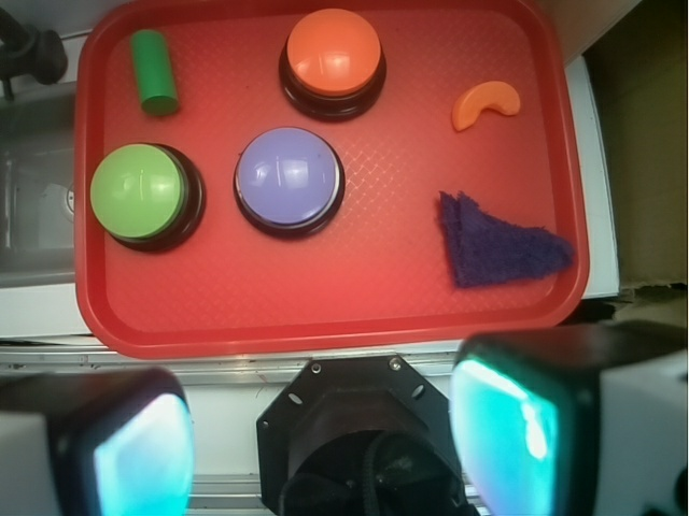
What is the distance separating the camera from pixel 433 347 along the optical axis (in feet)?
0.911

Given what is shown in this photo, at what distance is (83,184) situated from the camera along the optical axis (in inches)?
10.66

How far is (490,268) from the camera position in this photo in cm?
27.5

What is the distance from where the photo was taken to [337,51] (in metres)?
0.255

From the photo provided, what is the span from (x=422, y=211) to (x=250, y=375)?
0.192 metres

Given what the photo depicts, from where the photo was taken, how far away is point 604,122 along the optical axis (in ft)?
0.983

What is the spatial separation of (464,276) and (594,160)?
0.554ft

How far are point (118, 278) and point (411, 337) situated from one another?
0.236m

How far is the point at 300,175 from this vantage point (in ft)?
0.827

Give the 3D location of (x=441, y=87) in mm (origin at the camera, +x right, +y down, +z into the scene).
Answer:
(97, -149, 294)

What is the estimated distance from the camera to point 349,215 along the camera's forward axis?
0.939ft

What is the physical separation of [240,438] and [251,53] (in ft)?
1.047

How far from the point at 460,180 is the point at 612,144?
5.91 inches

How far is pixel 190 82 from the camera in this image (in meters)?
0.289

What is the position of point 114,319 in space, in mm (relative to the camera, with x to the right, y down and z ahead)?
(-170, 45, 277)

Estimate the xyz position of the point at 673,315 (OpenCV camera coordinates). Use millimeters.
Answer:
(295, 45, 272)

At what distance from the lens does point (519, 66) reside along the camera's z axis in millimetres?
297

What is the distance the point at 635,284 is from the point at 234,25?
0.416 m
